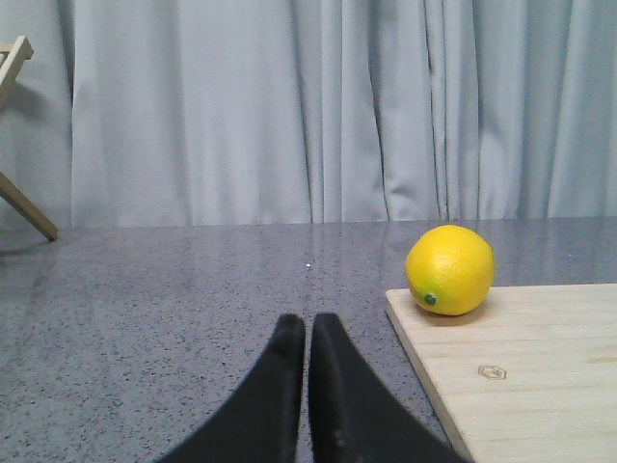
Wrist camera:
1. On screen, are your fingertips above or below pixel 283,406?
Above.
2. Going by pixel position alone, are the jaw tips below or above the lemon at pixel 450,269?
Below.
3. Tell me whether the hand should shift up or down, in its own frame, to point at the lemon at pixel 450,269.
Down.
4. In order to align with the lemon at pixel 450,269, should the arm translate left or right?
Right.
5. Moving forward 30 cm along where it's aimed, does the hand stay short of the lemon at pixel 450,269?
No.
